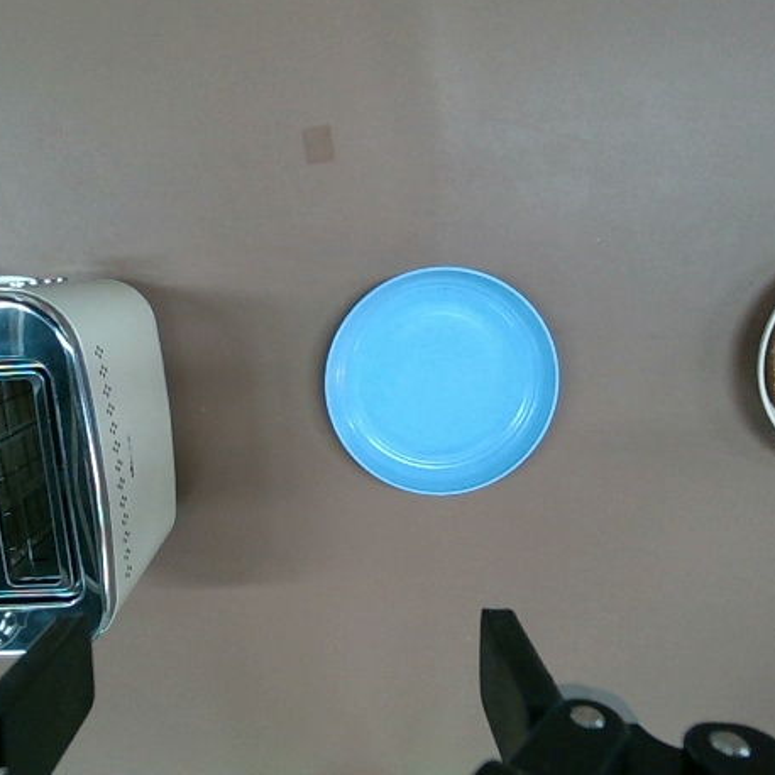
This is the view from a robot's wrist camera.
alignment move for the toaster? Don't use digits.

seventeen centimetres left; five centimetres up

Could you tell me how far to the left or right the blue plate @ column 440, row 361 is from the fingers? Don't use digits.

ten centimetres right

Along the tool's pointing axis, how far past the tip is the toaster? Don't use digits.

twenty-four centimetres

